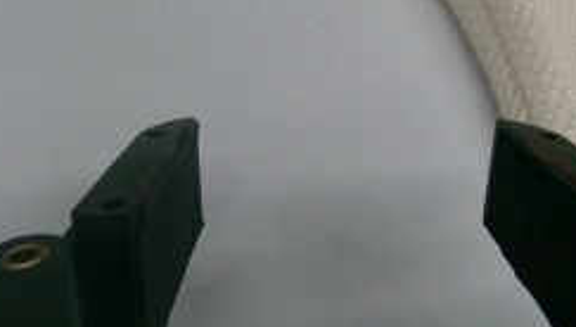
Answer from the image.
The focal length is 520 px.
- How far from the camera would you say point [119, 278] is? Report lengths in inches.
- 2.7 in
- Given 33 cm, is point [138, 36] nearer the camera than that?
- yep
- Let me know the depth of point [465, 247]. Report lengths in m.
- 0.131 m
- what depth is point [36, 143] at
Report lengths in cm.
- 12.8 cm
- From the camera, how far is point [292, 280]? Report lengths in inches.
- 4.7 in
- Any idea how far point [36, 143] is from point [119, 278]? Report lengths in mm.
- 74 mm
